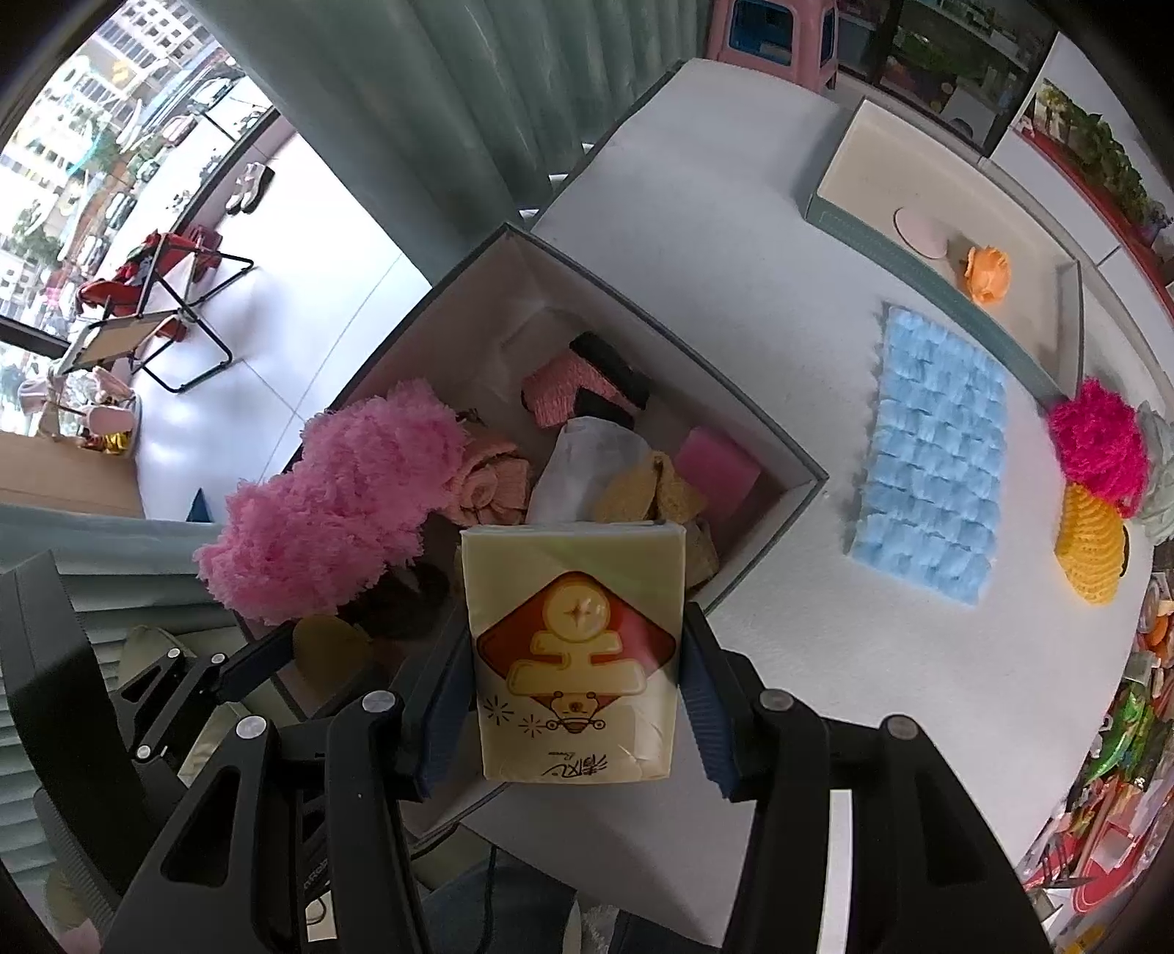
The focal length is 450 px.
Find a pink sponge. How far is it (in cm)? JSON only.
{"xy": [716, 463], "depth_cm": 22.1}
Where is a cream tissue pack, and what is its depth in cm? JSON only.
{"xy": [577, 654], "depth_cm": 10.1}
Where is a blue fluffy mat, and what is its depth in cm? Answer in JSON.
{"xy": [932, 456], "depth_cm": 23.5}
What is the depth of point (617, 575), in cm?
10.0
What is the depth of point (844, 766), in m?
0.06
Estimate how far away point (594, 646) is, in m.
0.10
